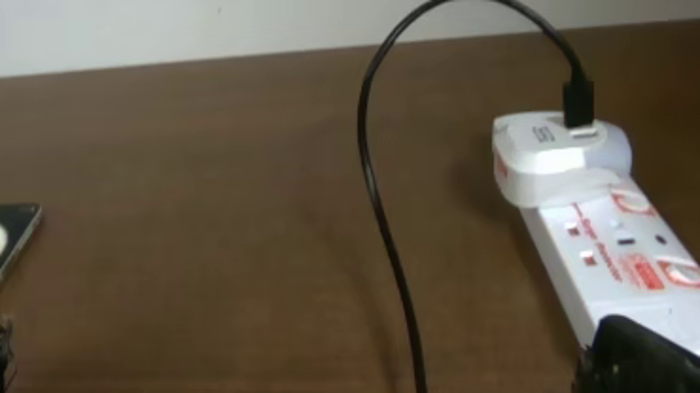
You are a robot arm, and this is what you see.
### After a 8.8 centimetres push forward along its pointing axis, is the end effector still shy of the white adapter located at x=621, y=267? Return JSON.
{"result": true}

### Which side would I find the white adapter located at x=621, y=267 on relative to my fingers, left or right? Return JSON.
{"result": "right"}

